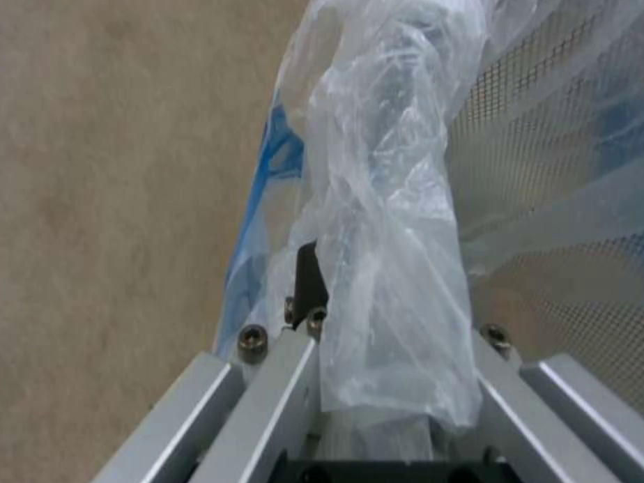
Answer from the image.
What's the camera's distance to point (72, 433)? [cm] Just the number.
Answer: 39.9
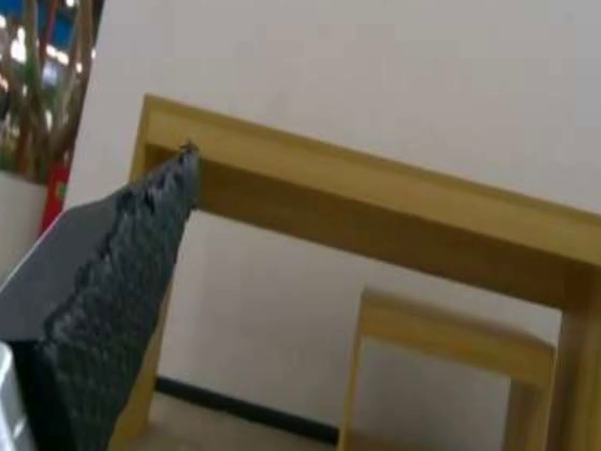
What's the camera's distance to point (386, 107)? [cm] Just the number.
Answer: 199.9
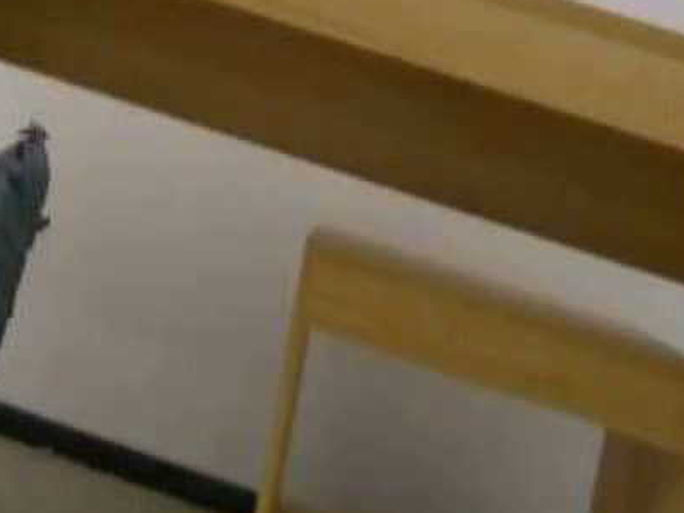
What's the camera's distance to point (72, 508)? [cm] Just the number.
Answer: 148.2
